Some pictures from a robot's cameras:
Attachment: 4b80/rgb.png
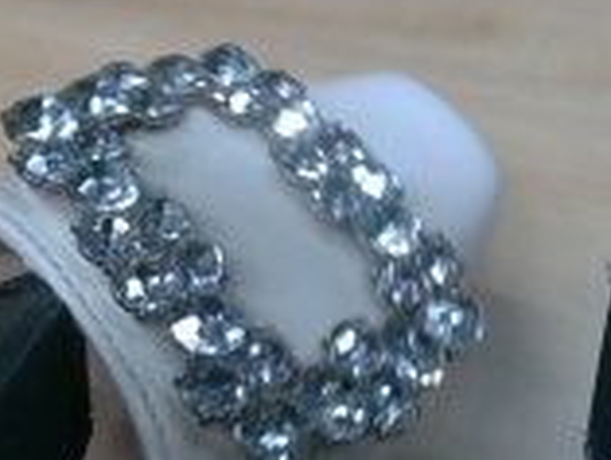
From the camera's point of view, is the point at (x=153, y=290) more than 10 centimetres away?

no

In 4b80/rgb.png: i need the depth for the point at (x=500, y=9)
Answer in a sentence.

The camera sees the point at (x=500, y=9) at a depth of 18.1 centimetres.

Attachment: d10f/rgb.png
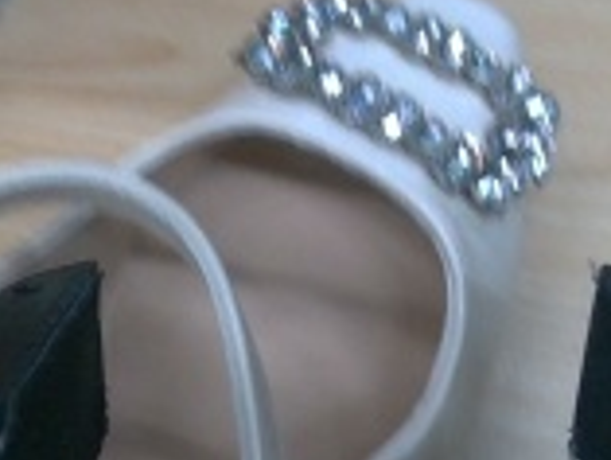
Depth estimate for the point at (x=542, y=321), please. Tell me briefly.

The point at (x=542, y=321) sits 18.1 centimetres from the camera.

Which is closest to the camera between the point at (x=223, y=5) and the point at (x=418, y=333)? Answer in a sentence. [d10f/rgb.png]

When the point at (x=223, y=5) and the point at (x=418, y=333) are compared by distance to the camera, the closer is the point at (x=418, y=333).

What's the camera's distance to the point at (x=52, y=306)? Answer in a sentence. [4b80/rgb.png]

The z-distance from the camera to the point at (x=52, y=306) is 8.7 centimetres.

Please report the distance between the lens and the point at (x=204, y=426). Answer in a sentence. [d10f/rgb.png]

The camera sees the point at (x=204, y=426) at a depth of 16.2 centimetres.

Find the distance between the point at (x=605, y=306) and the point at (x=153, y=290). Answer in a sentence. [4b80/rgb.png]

Measured point to point, the point at (x=605, y=306) and the point at (x=153, y=290) are 8.9 centimetres apart.

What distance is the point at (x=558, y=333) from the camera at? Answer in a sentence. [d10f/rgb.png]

The range from the camera to the point at (x=558, y=333) is 18.0 centimetres.

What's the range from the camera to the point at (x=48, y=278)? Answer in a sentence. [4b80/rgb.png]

The camera is separated from the point at (x=48, y=278) by 8.8 centimetres.

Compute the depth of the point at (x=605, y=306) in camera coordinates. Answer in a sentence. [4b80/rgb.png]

The point at (x=605, y=306) appears at a camera distance of 14.6 centimetres.

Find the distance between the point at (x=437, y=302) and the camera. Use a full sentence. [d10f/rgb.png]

The distance between the camera and the point at (x=437, y=302) comes out to 17.0 centimetres.

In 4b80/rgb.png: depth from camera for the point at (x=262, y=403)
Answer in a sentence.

From where the picture was taken, the point at (x=262, y=403) is about 8.8 centimetres away.

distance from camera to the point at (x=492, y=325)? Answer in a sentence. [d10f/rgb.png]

The range from the camera to the point at (x=492, y=325) is 17.5 centimetres.

